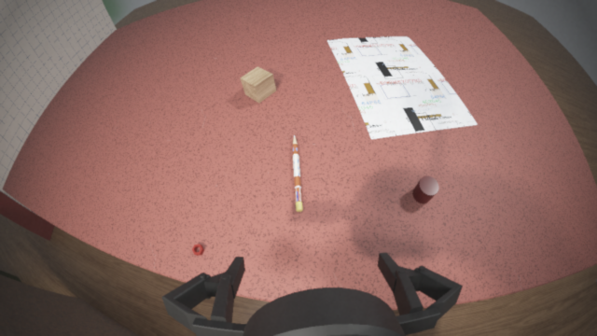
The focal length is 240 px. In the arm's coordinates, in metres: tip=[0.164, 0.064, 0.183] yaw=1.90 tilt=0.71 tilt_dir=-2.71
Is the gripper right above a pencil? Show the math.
Pencil: pixel (297, 176)
Where the gripper would land if lowered vertically: (315, 275)
Error right in the image ≈ -0.017 m
Error up in the image ≈ 0.122 m
Image right, in the arm's axes = (cos(yaw), sin(yaw)) = (cos(1.90), sin(1.90)) = (-0.323, 0.946)
Image up, in the arm's axes = (-sin(yaw), cos(yaw)) = (-0.946, -0.323)
Move = error right * image right + error up * image up = -0.017 * (-0.323, 0.946) + 0.122 * (-0.946, -0.323) = (-0.110, -0.055) m
New position = tip + move = (0.164, 0.064) + (-0.110, -0.055) = (0.054, 0.009) m
Length of the move = sqrt((-0.110)^2 + (-0.055)^2) = 0.123 m
Lined up (within 0.02 m)? 0.123 >= 0.02, so no
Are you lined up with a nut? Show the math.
Nut: pixel (195, 249)
Where the gripper would land if lowered vertically: (315, 275)
Error right in the image ≈ -0.146 m
Error up in the image ≈ 0.029 m
Image right, in the arm's axes = (cos(yaw), sin(yaw)) = (cos(1.90), sin(1.90)) = (-0.323, 0.946)
Image up, in the arm's axes = (-sin(yaw), cos(yaw)) = (-0.946, -0.323)
Move = error right * image right + error up * image up = -0.146 * (-0.323, 0.946) + 0.029 * (-0.946, -0.323) = (0.020, -0.147) m
New position = tip + move = (0.164, 0.064) + (0.020, -0.147) = (0.184, -0.083) m
Length of the move = sqrt(0.020^2 + (-0.147)^2) = 0.148 m
Lined up (within 0.02 m)? 0.148 >= 0.02, so no
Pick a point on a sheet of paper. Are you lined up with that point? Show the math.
Sheet of paper: pixel (397, 87)
Where the gripper would land if lowered vertically: (315, 275)
Error right in the image ≈ 0.166 m
Error up in the image ≈ 0.296 m
Image right, in the arm's axes = (cos(yaw), sin(yaw)) = (cos(1.90), sin(1.90)) = (-0.323, 0.946)
Image up, in the arm's axes = (-sin(yaw), cos(yaw)) = (-0.946, -0.323)
Move = error right * image right + error up * image up = 0.166 * (-0.323, 0.946) + 0.296 * (-0.946, -0.323) = (-0.334, 0.061) m
New position = tip + move = (0.164, 0.064) + (-0.334, 0.061) = (-0.170, 0.125) m
Length of the move = sqrt((-0.334)^2 + 0.061^2) = 0.340 m
Lined up (within 0.02 m)? 0.340 >= 0.02, so no
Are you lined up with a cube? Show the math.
Cube: pixel (258, 84)
Where the gripper would land if lowered vertically: (315, 275)
Error right in the image ≈ -0.074 m
Error up in the image ≈ 0.278 m
Image right, in the arm's axes = (cos(yaw), sin(yaw)) = (cos(1.90), sin(1.90)) = (-0.323, 0.946)
Image up, in the arm's axes = (-sin(yaw), cos(yaw)) = (-0.946, -0.323)
Move = error right * image right + error up * image up = -0.074 * (-0.323, 0.946) + 0.278 * (-0.946, -0.323) = (-0.239, -0.160) m
New position = tip + move = (0.164, 0.064) + (-0.239, -0.160) = (-0.075, -0.096) m
Length of the move = sqrt((-0.239)^2 + (-0.160)^2) = 0.288 m
Lined up (within 0.02 m)? 0.288 >= 0.02, so no
